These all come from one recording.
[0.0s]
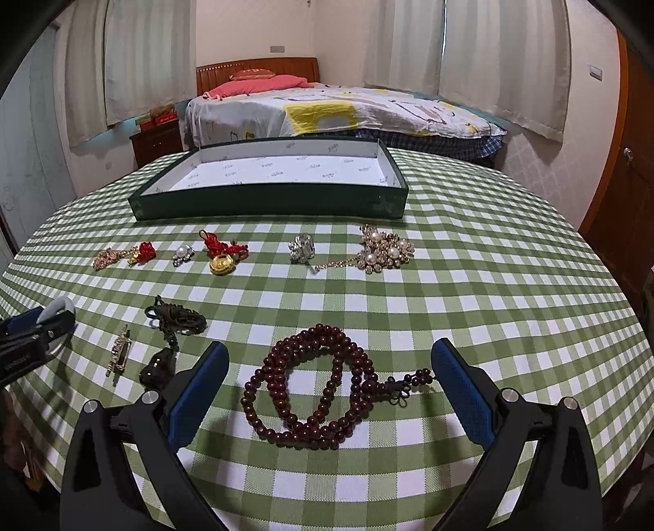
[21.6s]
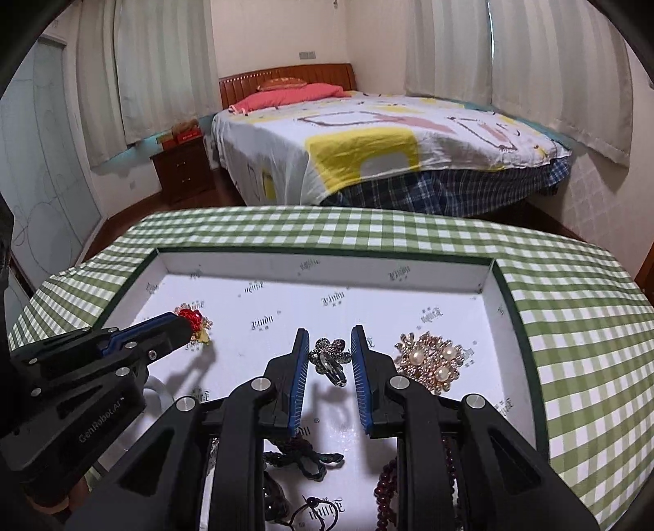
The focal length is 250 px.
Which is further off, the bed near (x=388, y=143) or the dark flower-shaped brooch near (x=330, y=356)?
The bed
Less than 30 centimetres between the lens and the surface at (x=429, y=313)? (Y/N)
Y
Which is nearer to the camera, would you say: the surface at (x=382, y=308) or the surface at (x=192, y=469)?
The surface at (x=192, y=469)
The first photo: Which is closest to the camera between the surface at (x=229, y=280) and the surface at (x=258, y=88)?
The surface at (x=229, y=280)
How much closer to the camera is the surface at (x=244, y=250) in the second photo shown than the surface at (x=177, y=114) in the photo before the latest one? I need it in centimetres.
146 centimetres
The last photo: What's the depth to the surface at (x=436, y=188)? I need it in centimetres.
Approx. 45 centimetres
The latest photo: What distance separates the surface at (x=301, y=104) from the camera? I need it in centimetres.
Approx. 138 centimetres
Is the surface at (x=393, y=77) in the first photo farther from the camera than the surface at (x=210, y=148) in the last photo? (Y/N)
N
